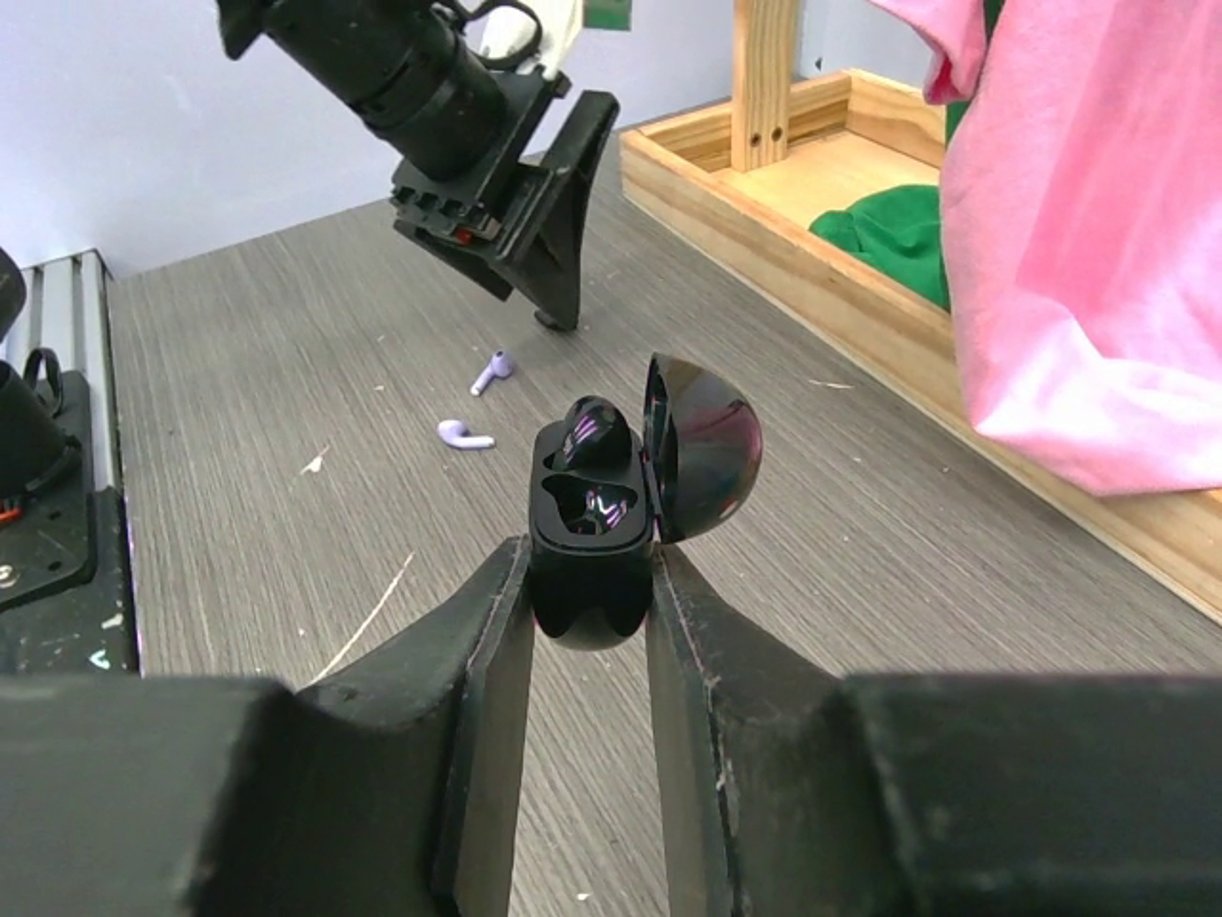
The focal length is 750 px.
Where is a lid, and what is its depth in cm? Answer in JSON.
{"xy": [701, 428], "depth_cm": 11.7}
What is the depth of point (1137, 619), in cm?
30.0
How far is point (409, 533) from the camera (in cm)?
37.0
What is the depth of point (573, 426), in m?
0.138
